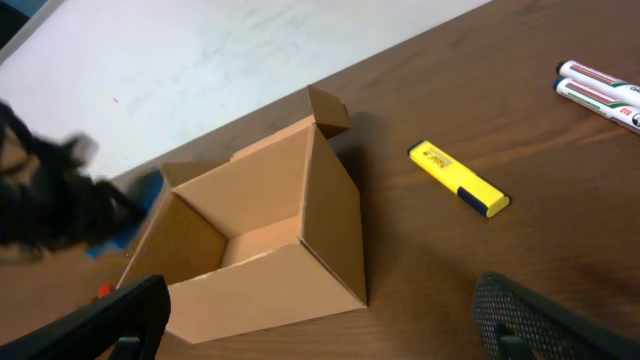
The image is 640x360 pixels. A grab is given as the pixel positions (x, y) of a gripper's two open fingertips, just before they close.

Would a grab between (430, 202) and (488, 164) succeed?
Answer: Yes

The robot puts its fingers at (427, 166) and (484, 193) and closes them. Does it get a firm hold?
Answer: No

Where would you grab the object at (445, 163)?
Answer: [[430, 191], [470, 163]]

